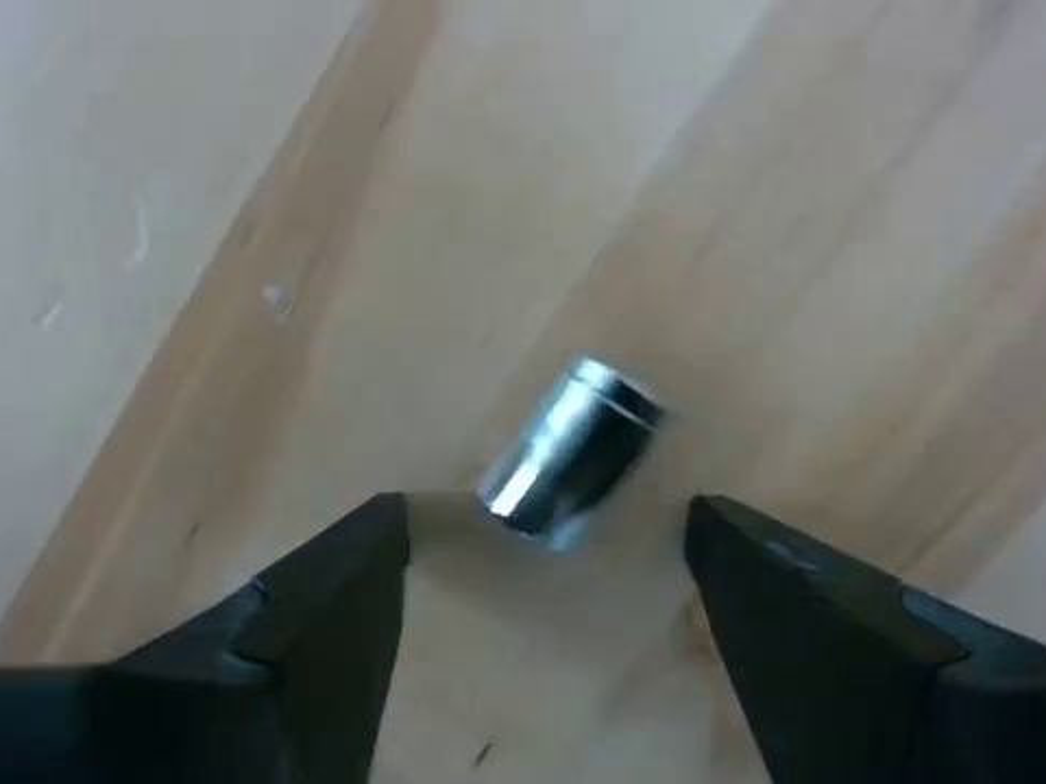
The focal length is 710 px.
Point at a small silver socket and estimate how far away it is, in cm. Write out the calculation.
Position in the image: (565, 445)
Edge pixels: (515, 530), (627, 380)
Size in pixels = √((627 − 515)² + (530 − 380)²) = 187 px
True size ≈ 2.7 cm
Depth = focal length × true size ÷ size in pixels = 710 × 2.7 ÷ 187 = 10.3 cm
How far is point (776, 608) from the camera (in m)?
0.08
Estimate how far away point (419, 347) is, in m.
0.10
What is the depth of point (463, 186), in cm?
9.7
